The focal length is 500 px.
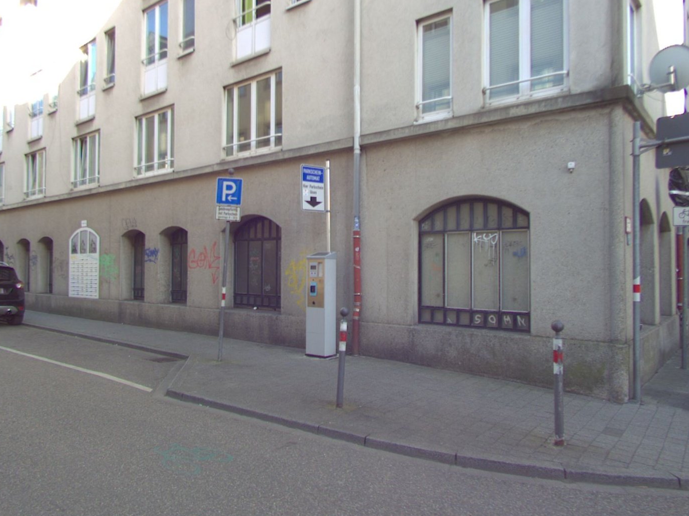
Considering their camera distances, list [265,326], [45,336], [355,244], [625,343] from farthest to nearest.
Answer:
[45,336], [265,326], [355,244], [625,343]

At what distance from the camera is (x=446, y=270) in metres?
7.68

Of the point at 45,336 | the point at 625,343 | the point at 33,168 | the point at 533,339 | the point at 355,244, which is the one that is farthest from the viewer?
the point at 33,168

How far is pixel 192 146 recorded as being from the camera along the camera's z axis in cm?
1083

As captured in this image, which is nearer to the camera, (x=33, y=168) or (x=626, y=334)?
(x=626, y=334)

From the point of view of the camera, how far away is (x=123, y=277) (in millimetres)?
12564

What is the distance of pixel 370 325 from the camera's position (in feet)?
26.9

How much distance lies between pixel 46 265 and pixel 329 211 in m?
12.1

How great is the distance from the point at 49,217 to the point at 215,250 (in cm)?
807

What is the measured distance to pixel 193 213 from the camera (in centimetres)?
1084

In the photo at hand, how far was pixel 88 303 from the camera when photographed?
13311 mm

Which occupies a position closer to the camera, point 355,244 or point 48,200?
point 355,244

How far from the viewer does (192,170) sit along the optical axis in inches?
420

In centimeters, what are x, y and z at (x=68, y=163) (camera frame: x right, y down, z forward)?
(-825, -275, 1420)

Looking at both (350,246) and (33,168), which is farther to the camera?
(33,168)

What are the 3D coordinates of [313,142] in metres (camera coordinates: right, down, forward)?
(-0.57, -1.98, 8.76)

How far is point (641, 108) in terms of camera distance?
22.0 ft

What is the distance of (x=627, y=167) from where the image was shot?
20.7 ft

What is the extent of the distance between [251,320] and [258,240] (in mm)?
1664

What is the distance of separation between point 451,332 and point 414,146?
277cm

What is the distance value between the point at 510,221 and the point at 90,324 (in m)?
10.5

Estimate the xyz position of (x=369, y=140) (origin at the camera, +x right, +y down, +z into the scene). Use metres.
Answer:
(0.39, -1.84, 8.11)

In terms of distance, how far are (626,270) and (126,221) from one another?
10.9 metres
